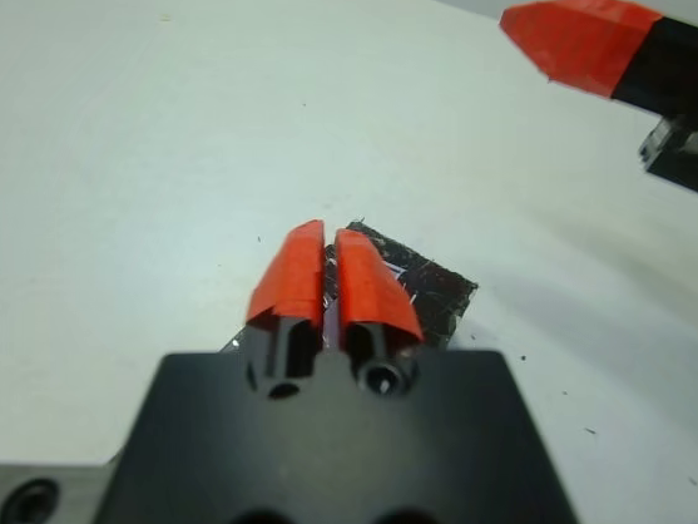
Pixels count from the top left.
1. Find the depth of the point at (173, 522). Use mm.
39 mm.
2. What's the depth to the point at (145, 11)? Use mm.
Around 390 mm.
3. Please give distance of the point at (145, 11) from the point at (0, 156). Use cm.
Close to 29.2 cm.
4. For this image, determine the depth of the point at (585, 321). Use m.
The camera is 0.171 m from the point at (585, 321).
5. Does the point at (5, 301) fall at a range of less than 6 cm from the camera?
No.
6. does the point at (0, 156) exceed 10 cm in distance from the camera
Yes.
